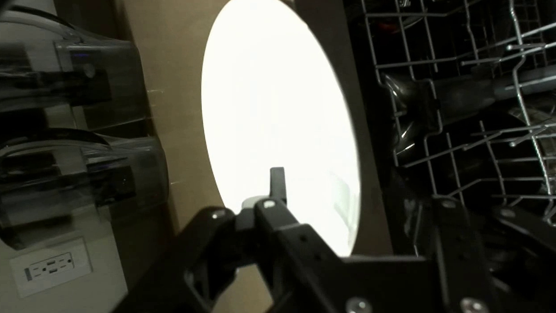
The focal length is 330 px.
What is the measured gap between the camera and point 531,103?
15.13 inches

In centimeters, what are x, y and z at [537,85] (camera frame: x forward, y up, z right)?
(36.8, 8.1, 29.4)

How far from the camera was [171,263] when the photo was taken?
0.09 m

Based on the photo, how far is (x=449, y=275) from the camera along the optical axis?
79 millimetres

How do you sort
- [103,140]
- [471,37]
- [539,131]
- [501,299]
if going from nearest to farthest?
[501,299], [539,131], [471,37], [103,140]

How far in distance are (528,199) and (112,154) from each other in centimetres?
61.3

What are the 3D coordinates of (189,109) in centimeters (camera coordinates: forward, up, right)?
(41.3, 6.0, -11.2)

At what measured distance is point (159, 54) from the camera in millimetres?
475

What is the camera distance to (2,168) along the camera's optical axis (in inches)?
18.46

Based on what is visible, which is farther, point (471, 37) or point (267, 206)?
point (471, 37)

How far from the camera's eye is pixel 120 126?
25.14 inches

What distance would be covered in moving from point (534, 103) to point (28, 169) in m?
0.69

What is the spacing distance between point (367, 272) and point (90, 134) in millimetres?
541

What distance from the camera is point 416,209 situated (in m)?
0.14

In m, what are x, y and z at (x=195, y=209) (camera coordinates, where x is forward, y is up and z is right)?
(0.498, -0.080, -0.125)

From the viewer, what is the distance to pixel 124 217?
0.63 meters

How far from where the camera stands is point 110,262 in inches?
27.36

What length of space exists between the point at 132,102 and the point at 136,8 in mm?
169

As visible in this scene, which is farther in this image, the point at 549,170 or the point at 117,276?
the point at 117,276

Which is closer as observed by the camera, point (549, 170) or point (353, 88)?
point (353, 88)

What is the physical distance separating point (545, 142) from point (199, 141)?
0.41m

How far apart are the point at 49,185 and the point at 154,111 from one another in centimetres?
20.0

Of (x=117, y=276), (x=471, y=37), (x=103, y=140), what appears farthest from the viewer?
(x=117, y=276)
